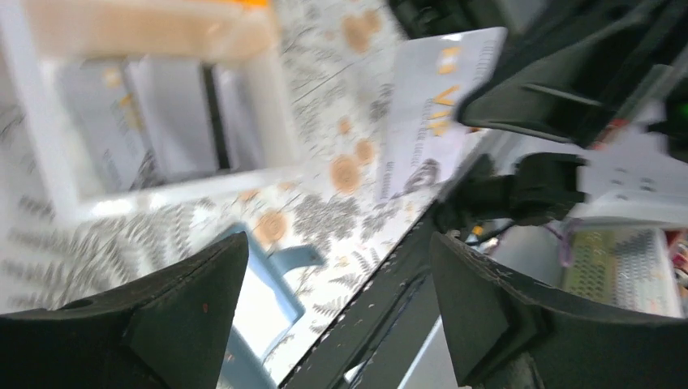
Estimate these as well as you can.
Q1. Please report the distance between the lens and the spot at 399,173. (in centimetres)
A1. 17.7 centimetres

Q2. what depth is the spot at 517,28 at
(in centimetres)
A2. 47.8 centimetres

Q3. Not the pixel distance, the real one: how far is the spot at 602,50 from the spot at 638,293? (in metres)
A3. 0.694 metres

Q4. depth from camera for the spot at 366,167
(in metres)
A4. 0.402 metres

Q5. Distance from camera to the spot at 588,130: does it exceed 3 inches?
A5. yep

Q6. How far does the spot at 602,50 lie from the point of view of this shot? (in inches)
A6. 6.7 inches

